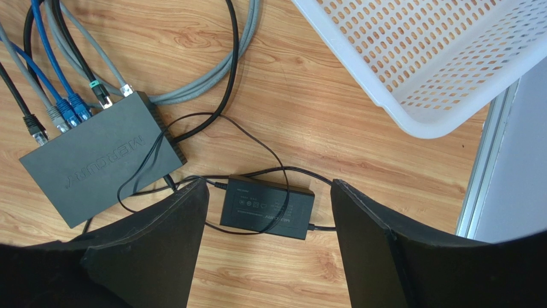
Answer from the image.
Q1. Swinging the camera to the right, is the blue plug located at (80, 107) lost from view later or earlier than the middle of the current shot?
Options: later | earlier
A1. earlier

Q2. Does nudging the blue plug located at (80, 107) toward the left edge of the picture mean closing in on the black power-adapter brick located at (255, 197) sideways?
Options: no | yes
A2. no

